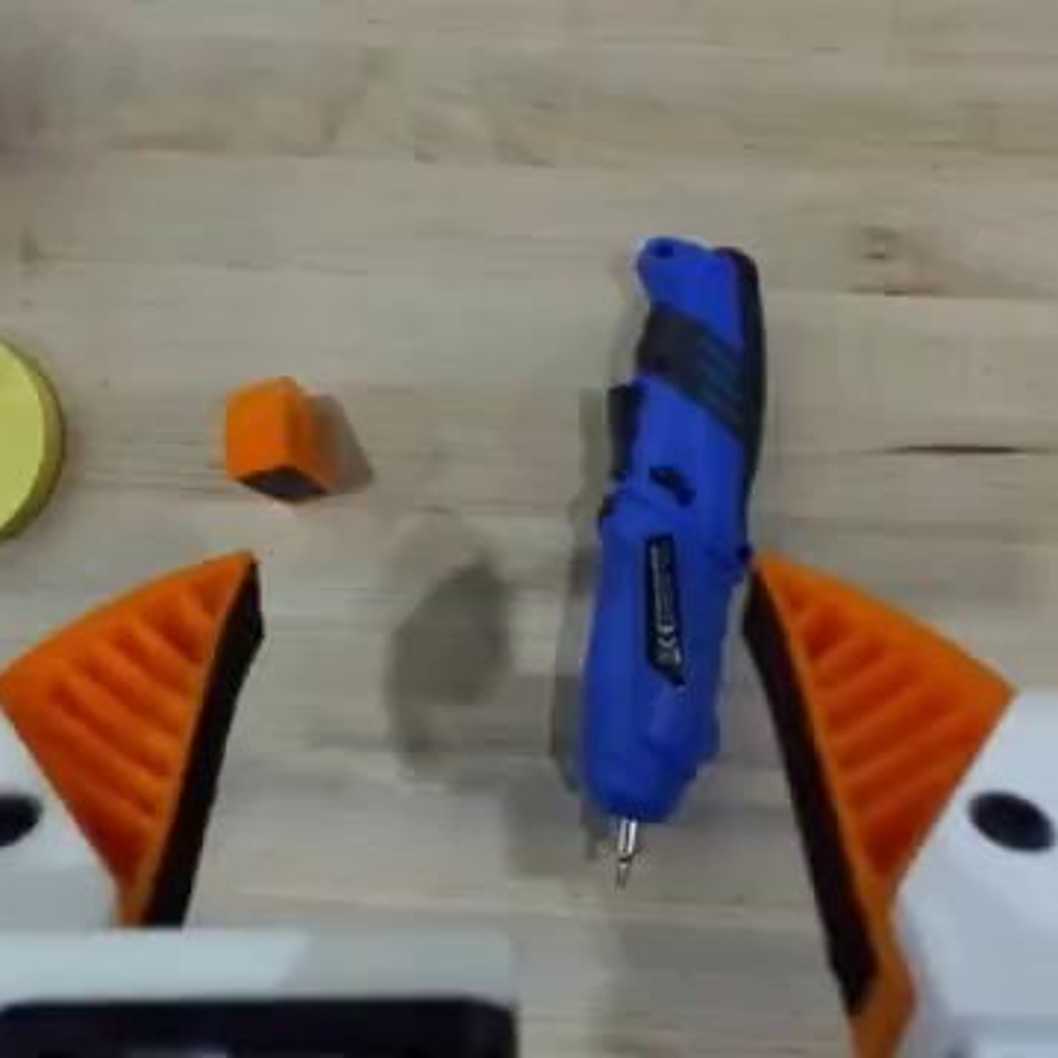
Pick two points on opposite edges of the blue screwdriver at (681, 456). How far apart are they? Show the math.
Actual span ~ 20.5 cm
Edges: (650, 820), (700, 247)
Span in the image = sqrt((700 - 650)**2 + (820 - 247)**2) = 575 px
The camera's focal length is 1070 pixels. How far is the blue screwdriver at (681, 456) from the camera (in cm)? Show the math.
Depth = focal length * actual span / span in the image = 1070 * 20.5 / 575 = 38.1 cm
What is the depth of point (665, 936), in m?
0.407
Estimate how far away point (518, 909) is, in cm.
40.9
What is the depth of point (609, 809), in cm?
37.5
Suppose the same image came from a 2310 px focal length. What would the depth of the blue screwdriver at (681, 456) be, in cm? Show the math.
Depth = focal length * actual span / span in the image = 2310 * 20.5 / 575 = 82.4 cm
